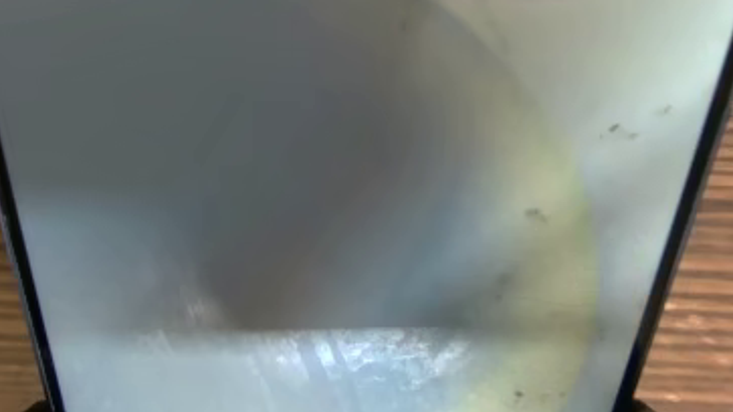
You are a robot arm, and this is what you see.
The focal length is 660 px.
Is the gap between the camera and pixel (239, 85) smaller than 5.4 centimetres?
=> no
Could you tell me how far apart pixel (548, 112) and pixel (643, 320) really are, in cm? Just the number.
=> 3.1
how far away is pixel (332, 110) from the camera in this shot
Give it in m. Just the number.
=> 0.071
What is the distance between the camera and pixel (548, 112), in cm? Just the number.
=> 7.3
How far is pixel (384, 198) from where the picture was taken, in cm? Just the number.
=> 7.6
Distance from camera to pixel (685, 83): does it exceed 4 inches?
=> no
